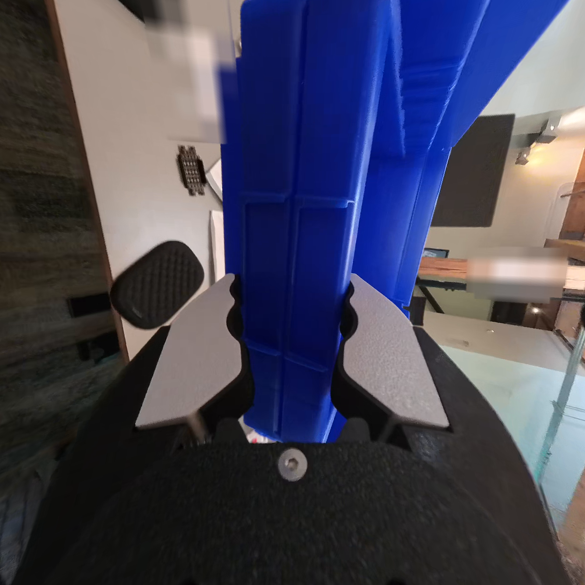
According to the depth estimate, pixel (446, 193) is 702 millimetres from the camera.
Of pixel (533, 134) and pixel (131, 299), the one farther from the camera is pixel (533, 134).
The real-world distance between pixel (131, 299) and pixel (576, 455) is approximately 6045 millimetres.
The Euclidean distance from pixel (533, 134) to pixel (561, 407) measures 4566 millimetres.
